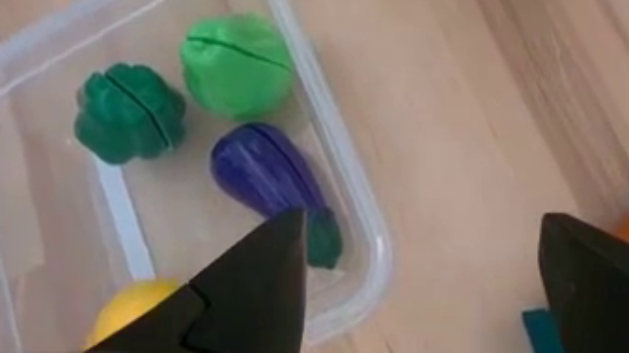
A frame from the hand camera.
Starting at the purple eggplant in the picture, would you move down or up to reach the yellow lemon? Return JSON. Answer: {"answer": "down"}
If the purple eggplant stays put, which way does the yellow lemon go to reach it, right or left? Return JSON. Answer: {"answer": "right"}
